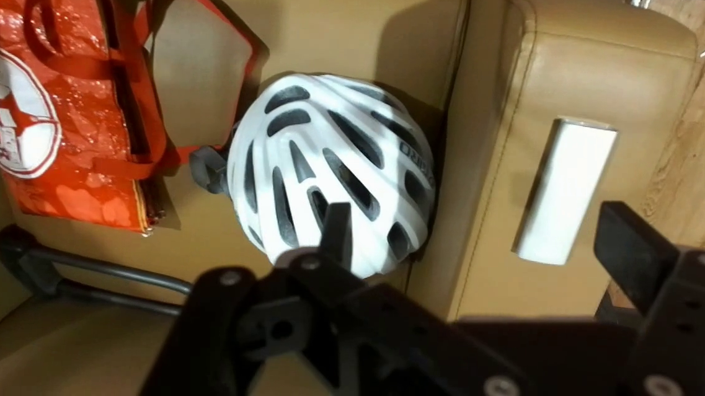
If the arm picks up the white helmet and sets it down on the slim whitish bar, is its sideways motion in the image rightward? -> yes
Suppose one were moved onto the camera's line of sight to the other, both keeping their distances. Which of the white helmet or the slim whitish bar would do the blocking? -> the slim whitish bar
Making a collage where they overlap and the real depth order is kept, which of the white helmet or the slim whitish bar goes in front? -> the slim whitish bar
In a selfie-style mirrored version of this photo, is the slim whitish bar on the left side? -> yes
